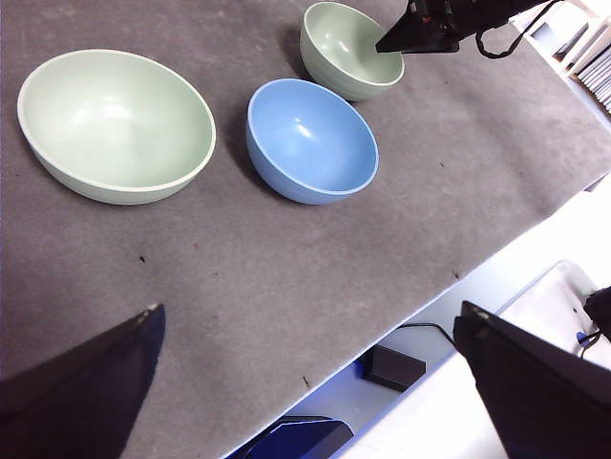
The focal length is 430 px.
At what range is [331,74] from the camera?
0.506 metres

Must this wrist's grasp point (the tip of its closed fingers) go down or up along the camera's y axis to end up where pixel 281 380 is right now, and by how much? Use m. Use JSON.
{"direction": "down", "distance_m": 0.091}

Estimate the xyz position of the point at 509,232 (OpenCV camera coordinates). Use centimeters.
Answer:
(25.7, 0.4, 56.7)

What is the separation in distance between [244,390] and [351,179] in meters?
0.226

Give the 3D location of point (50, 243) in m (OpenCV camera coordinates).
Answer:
(-0.192, 0.010, 0.319)

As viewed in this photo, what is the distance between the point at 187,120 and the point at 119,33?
0.500 feet

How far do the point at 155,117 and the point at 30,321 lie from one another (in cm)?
19.9

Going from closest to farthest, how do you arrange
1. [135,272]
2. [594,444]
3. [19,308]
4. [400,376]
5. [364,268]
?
[594,444] → [19,308] → [135,272] → [364,268] → [400,376]

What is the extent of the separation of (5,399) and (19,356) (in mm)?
242

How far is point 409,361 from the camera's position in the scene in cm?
136.4

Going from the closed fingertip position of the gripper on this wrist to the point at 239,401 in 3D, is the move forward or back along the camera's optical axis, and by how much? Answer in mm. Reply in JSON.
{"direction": "forward", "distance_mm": 187}

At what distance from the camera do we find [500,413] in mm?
107

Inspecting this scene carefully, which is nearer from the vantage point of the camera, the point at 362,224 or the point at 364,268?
the point at 364,268

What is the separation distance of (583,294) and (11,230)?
61.5cm

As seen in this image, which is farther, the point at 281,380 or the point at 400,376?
the point at 400,376

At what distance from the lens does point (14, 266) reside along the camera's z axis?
0.301 m

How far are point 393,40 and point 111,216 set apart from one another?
389mm

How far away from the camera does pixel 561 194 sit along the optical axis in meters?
0.677

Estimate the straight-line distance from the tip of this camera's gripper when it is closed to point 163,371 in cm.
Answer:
21.7

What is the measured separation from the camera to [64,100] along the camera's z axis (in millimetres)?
350

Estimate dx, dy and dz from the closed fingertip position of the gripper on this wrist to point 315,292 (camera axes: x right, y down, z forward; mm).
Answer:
(3, 30, 262)

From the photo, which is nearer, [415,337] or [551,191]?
[551,191]

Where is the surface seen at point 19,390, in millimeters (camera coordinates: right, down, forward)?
(-56, 30, 82)

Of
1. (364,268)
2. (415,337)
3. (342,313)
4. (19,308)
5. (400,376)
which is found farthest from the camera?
(415,337)

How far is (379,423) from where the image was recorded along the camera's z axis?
0.357 m

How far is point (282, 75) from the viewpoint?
0.534 m

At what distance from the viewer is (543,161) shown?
705mm
